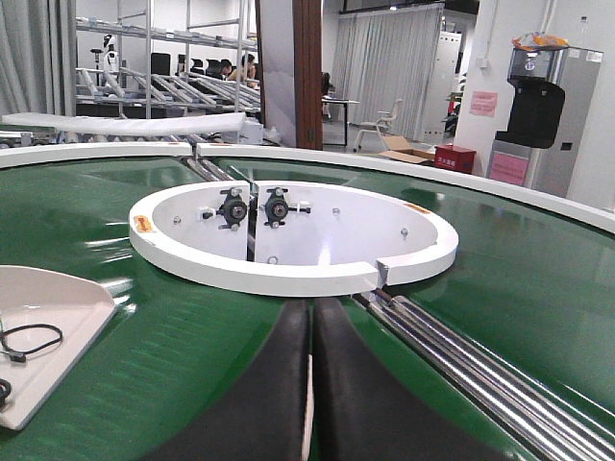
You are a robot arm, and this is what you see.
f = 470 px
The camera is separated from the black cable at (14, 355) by 49.0 cm.
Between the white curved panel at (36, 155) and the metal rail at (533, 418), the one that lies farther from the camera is the white curved panel.
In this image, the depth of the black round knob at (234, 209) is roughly 112.9 cm.
